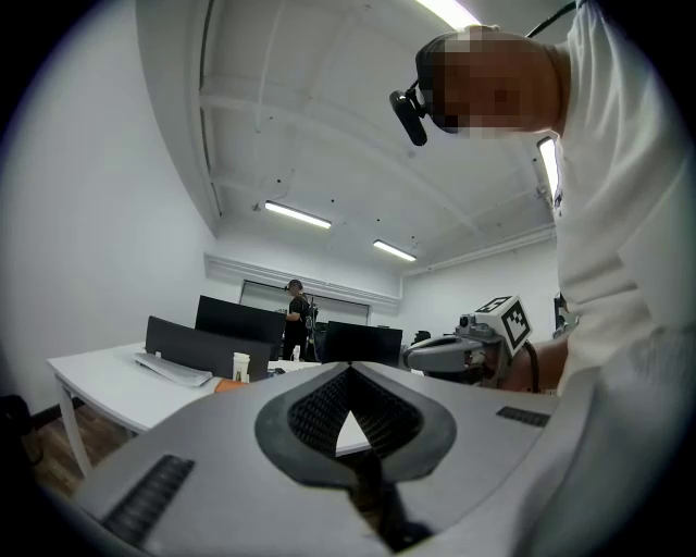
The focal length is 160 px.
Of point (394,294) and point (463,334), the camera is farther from point (394,294).
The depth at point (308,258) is 13.3ft.
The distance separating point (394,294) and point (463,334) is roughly 15.6ft.
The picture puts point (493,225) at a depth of 9.3ft.
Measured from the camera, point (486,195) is 7.3ft away.
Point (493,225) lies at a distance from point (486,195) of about 3.3ft.
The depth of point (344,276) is 14.2ft.
